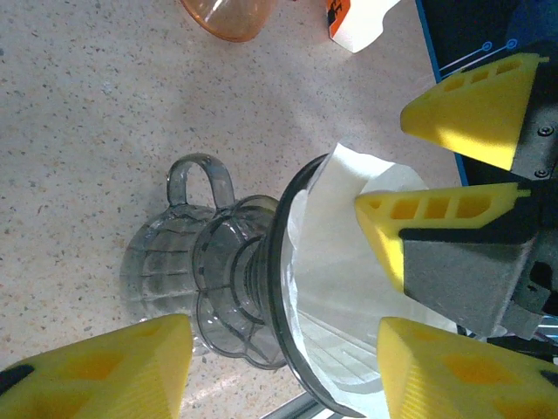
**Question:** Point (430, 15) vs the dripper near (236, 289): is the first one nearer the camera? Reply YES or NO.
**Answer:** NO

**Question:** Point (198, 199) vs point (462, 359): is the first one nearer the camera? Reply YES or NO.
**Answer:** NO

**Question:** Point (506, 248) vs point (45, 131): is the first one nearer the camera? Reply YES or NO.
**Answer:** YES

